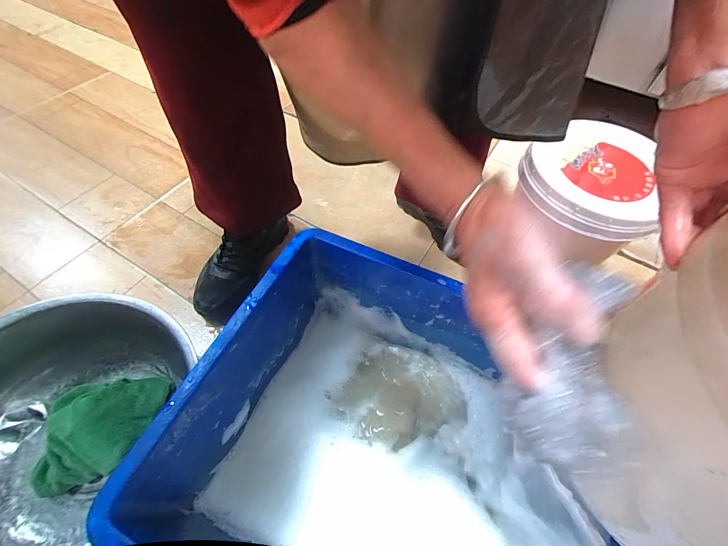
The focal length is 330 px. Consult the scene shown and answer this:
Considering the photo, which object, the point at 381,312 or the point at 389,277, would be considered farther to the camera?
the point at 381,312

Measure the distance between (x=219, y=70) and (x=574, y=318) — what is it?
466mm

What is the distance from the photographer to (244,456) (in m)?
0.451

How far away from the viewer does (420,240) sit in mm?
742

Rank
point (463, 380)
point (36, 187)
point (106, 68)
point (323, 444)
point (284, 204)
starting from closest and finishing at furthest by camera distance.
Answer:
1. point (323, 444)
2. point (463, 380)
3. point (284, 204)
4. point (36, 187)
5. point (106, 68)

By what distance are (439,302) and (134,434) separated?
480mm

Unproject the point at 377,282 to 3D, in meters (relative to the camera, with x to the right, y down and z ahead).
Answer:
(0.018, 0.013, 0.453)

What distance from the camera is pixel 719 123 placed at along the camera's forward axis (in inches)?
7.01

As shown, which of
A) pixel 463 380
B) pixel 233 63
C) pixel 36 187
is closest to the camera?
pixel 233 63

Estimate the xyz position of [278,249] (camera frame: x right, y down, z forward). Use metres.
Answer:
(-0.188, -0.051, 0.731)

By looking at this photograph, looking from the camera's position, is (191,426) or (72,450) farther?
(72,450)

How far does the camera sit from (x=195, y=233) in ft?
2.394

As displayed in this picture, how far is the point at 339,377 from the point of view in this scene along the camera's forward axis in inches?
20.96

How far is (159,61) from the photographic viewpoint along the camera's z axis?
1.225 ft

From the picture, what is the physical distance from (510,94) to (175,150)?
846 mm

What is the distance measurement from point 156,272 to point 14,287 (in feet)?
0.856

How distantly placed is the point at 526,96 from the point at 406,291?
0.886ft

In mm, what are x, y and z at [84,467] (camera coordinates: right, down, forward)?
(-389, 270, 460)

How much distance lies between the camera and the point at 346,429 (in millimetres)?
481

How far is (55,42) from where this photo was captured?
1174 millimetres

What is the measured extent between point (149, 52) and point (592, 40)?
486mm

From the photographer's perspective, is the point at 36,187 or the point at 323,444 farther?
the point at 36,187

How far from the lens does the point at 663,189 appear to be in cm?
21.8
